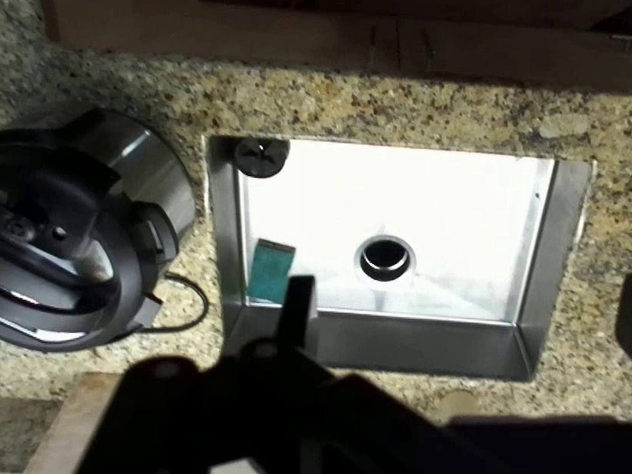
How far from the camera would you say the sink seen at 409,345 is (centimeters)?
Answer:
98.5 centimeters.
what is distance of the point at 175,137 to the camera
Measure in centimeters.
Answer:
72.1 centimeters.
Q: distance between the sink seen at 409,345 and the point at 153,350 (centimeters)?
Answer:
43.2 centimeters.
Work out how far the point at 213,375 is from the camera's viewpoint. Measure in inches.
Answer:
4.7 inches.
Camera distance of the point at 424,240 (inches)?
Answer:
37.7 inches.
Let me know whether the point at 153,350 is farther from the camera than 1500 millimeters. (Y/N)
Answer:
N.
